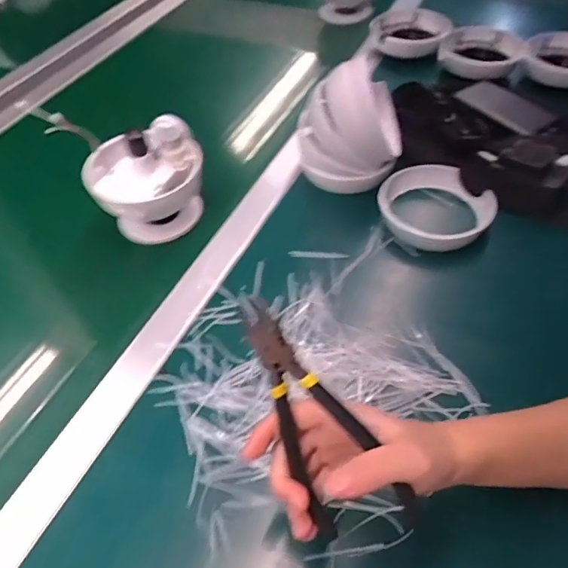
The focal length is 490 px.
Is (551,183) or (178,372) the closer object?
(178,372)

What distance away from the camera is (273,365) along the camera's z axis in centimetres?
27.3

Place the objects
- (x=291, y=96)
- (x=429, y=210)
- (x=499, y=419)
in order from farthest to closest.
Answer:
(x=291, y=96) > (x=429, y=210) > (x=499, y=419)

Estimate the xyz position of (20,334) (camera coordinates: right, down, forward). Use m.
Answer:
(-0.546, 0.104, 1.022)

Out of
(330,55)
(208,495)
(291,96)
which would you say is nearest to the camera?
(208,495)

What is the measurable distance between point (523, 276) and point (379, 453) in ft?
1.106

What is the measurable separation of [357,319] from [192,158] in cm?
25.0

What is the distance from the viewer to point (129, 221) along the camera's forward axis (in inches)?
20.95

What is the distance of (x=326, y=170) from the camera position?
0.564m

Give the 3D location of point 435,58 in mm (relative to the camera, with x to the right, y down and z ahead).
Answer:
(233, -346, 755)

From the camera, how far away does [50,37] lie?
1.432 meters

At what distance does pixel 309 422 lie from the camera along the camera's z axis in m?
0.292

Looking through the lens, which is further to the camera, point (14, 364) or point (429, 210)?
point (14, 364)

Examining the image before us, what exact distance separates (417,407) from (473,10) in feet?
3.134

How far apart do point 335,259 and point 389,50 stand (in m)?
0.446

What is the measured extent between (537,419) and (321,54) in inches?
28.30

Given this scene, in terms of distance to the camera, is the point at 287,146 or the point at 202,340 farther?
the point at 287,146

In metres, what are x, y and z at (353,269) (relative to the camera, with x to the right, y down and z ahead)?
(0.072, -0.015, 0.511)

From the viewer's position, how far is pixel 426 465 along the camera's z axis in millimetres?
254

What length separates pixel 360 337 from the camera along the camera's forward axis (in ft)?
1.489

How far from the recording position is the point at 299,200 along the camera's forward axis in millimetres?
567

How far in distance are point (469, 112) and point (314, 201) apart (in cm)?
25.1

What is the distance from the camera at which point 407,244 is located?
0.524 meters
